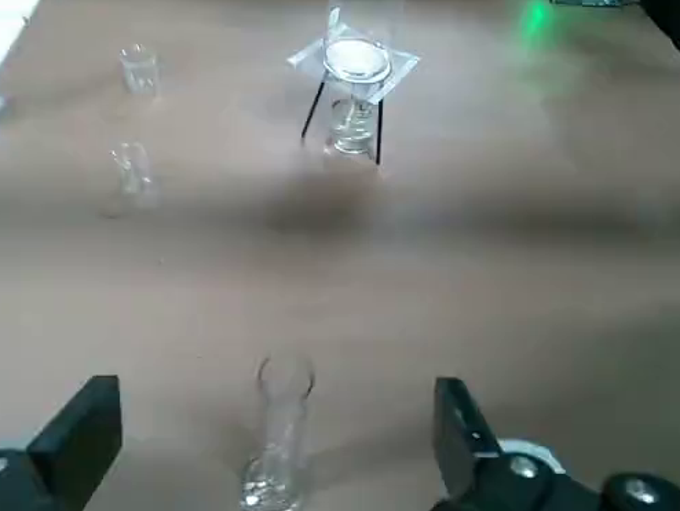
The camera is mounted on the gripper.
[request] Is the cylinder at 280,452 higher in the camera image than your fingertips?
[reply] No.
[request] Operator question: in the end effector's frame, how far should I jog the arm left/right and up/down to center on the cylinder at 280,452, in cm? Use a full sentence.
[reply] The gripper should go 2.3 cm to the left and 20.3 cm down.
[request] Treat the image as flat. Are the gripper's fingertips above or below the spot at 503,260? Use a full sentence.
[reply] The gripper's fingertips appear below the spot at 503,260 in the image.
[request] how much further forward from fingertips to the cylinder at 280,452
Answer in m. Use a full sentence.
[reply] Only counting the approach direction, the cylinder at 280,452 is forward of the fingertip plane by 0.294 m.
